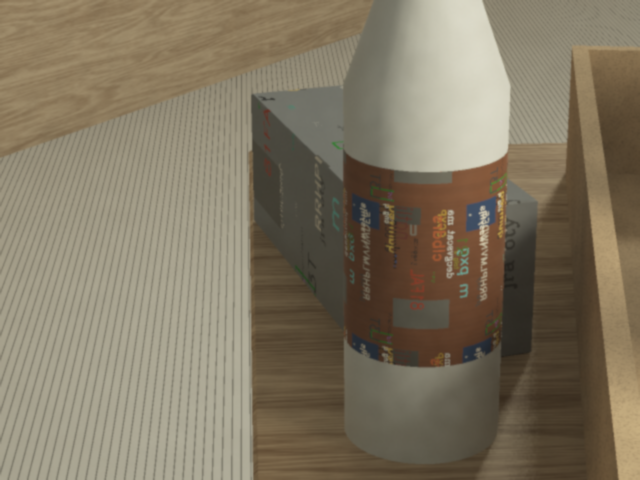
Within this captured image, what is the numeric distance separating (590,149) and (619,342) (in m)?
0.205

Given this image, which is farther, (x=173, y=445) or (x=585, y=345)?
(x=173, y=445)

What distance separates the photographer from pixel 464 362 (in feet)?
1.856

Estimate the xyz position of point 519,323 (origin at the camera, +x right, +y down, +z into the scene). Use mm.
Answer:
(85, 36, 659)

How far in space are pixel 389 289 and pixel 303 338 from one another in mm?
134

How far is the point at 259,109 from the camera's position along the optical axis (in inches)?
30.85

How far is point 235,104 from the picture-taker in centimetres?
401.6

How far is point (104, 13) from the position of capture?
3.800m

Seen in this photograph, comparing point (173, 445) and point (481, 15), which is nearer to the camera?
point (481, 15)

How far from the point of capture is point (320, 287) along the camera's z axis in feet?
2.344

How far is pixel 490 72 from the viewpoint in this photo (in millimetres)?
537

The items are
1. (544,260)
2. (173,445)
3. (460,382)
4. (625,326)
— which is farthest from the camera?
(173,445)

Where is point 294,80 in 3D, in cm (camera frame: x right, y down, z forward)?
(-7.0, -43.7, 423.2)

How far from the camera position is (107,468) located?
2.242 meters

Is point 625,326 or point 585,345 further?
point 585,345

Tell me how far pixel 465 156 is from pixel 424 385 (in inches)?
3.47

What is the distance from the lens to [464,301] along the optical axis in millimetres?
557

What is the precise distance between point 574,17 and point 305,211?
4.324m

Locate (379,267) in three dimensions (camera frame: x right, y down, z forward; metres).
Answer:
(0.021, 0.010, 0.555)

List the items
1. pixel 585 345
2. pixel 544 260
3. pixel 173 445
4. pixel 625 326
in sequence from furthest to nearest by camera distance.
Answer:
1. pixel 173 445
2. pixel 544 260
3. pixel 585 345
4. pixel 625 326

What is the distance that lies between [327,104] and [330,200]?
0.348ft

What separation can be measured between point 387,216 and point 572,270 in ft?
0.758

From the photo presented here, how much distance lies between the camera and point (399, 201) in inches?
21.33
